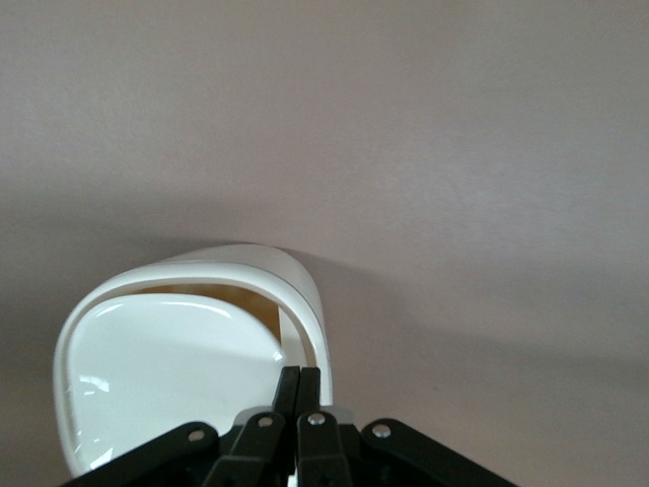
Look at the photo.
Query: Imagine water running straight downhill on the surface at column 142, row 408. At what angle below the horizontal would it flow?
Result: approx. 2 deg
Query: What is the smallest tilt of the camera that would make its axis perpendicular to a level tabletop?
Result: approx. 8 deg
